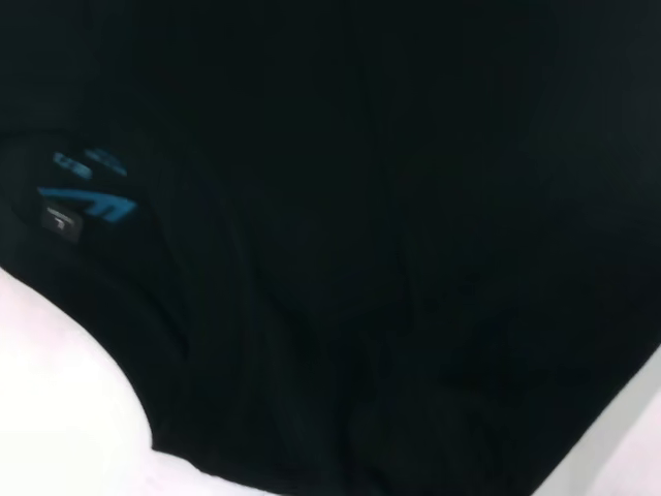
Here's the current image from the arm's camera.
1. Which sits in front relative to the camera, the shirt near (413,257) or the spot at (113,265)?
The shirt near (413,257).
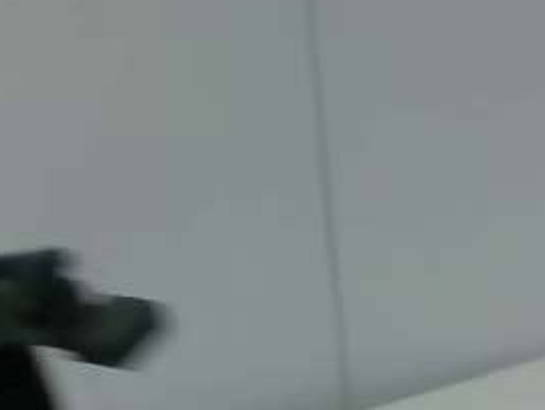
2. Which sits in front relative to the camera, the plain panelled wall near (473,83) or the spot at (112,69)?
The spot at (112,69).
